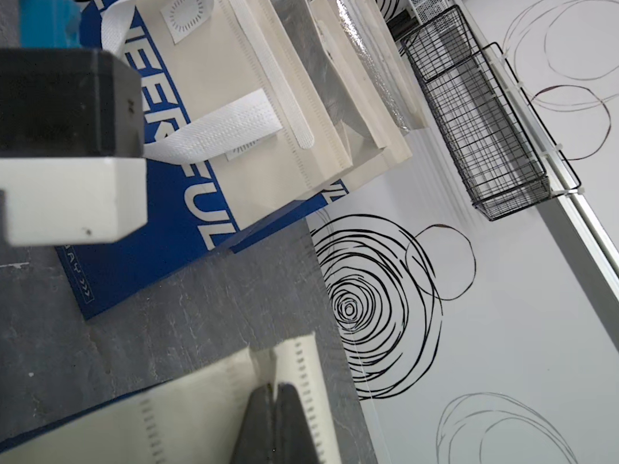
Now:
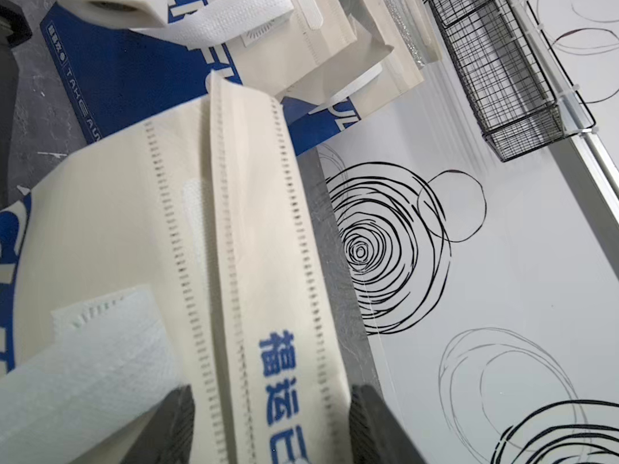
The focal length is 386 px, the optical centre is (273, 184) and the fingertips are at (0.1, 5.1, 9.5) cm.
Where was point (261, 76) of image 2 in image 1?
[247, 194]
